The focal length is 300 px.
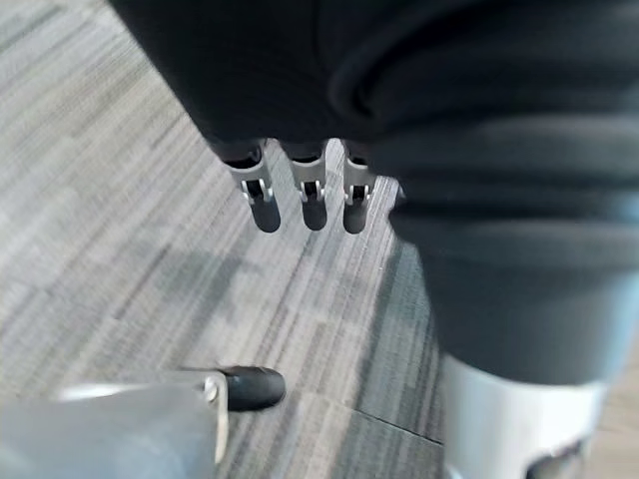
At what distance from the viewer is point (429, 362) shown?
595 millimetres

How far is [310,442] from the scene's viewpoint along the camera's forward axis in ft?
1.612

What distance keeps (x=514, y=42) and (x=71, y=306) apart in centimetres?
59.4

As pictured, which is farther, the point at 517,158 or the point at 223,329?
the point at 223,329

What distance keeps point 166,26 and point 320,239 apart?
0.558 metres

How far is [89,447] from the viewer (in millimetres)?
163

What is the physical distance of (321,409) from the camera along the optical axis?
51.1cm

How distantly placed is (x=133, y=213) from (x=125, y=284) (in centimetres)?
12.6

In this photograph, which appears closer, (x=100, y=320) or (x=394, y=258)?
(x=100, y=320)

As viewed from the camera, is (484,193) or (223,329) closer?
(484,193)

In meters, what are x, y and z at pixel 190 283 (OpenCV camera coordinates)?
(-0.236, 0.059, 0.514)

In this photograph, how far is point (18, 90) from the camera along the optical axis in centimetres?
53.0

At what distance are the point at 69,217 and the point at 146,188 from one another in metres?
0.122

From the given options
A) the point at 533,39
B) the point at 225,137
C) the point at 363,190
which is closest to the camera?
the point at 533,39

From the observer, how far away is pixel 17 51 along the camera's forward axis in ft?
1.804

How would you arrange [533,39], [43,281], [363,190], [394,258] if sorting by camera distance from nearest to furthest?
1. [533,39]
2. [363,190]
3. [43,281]
4. [394,258]

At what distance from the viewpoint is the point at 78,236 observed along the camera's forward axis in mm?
487

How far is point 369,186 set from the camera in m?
0.150

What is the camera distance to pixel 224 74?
6.0 centimetres

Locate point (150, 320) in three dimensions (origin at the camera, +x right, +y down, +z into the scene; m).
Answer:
(-0.283, 0.113, 0.479)

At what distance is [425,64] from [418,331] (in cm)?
61.8

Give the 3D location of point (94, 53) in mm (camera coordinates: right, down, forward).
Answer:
(-466, -389, 596)

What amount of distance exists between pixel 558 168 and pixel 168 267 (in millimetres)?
561
